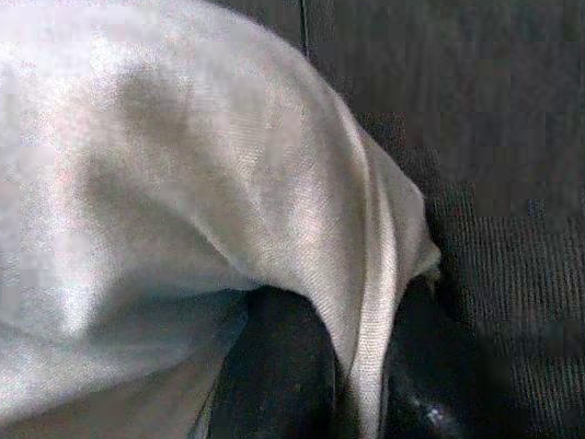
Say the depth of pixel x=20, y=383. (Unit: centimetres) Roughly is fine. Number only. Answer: 7
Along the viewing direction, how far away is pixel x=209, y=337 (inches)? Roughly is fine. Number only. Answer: 3
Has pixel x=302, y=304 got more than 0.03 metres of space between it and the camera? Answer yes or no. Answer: yes
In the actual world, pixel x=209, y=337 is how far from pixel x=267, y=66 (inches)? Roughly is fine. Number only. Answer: 2
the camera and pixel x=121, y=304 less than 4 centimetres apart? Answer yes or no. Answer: no
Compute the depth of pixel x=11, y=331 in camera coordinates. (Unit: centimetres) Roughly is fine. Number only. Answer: 7
